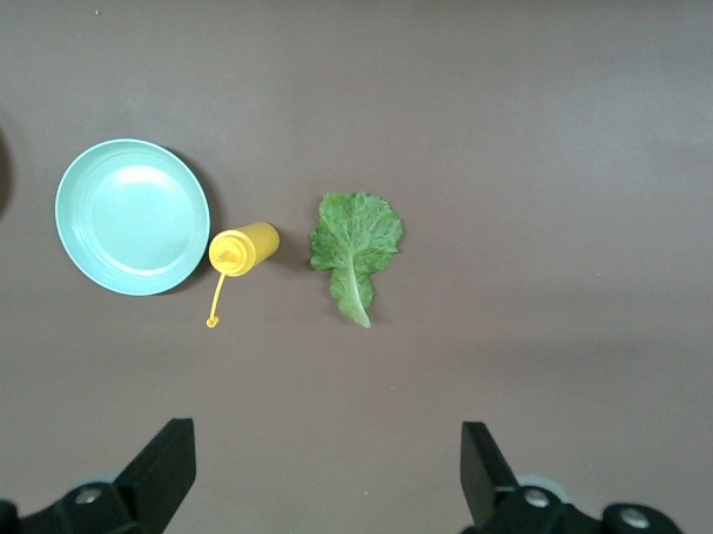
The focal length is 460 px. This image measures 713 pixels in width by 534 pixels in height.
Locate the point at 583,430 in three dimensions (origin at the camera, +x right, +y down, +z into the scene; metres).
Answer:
(0.321, 0.231, 0.635)

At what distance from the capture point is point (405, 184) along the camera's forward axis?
22.95 inches

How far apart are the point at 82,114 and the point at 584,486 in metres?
0.857

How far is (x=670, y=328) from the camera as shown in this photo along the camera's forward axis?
1.982ft

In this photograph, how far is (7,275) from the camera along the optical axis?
624mm

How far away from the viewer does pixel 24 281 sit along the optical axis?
62.5cm

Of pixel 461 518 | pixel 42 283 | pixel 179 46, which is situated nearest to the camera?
pixel 179 46

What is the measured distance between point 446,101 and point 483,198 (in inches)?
5.13

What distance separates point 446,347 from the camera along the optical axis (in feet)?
2.036

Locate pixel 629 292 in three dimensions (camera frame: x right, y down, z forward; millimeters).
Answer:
(364, 34, 597)

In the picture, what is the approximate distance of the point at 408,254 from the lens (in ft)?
1.967

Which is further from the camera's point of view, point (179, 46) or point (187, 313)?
point (187, 313)

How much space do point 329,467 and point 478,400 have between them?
236 millimetres

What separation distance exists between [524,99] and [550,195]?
125 mm

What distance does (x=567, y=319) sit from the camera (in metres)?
0.607

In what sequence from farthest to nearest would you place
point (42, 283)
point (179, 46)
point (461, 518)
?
point (461, 518), point (42, 283), point (179, 46)

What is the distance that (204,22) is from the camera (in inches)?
21.86

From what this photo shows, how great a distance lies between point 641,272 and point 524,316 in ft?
0.536

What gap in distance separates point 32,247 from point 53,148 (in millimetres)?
137

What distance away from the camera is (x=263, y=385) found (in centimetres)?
64.0

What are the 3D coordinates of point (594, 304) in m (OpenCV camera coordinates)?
(0.320, 0.050, 0.602)

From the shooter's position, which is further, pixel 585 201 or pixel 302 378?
pixel 302 378
